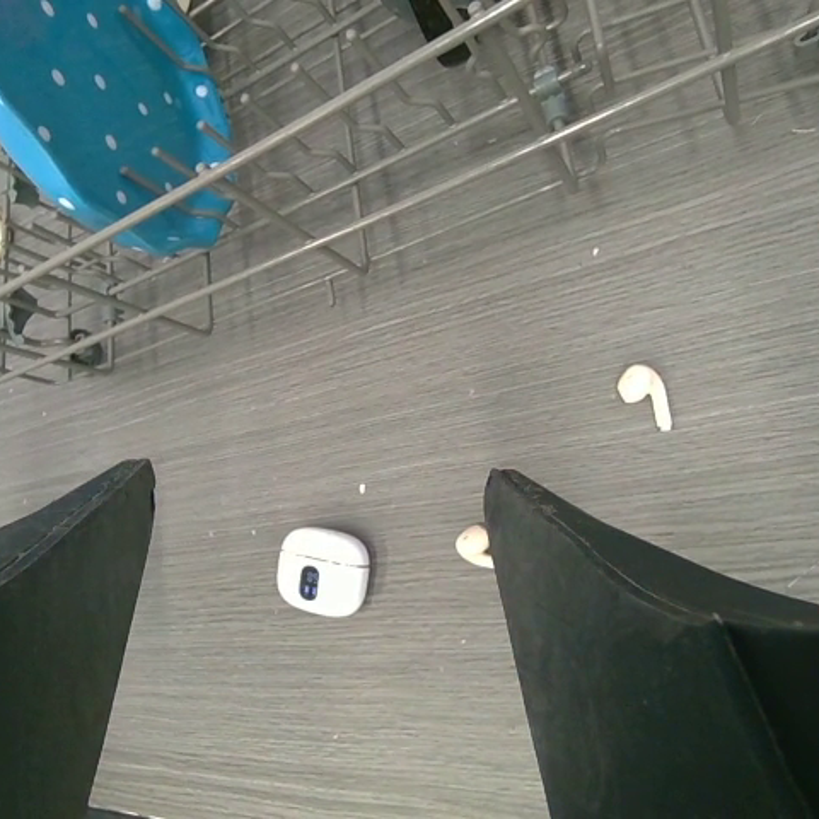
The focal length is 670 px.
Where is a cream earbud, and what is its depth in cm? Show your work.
Location: (638, 384)
Endpoints: (625, 374), (670, 410)
Span in pixels = √((670 - 625)² + (410 - 374)²) = 58 px
True span ≈ 2.5 cm
Depth = focal length · true span / span in pixels = 670 · 2.5 / 58 = 28.9 cm
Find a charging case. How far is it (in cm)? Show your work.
Location: (323, 567)
Endpoints: (315, 614), (331, 532)
Span in pixels = √((331 - 315)² + (614 - 532)²) = 84 px
True span ≈ 4.4 cm
Depth = focal length · true span / span in pixels = 670 · 4.4 / 84 = 35.1 cm
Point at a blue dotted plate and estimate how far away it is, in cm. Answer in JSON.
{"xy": [77, 94], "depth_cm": 30.9}
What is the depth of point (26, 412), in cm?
55.6
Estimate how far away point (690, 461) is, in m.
0.29
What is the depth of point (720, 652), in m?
0.06
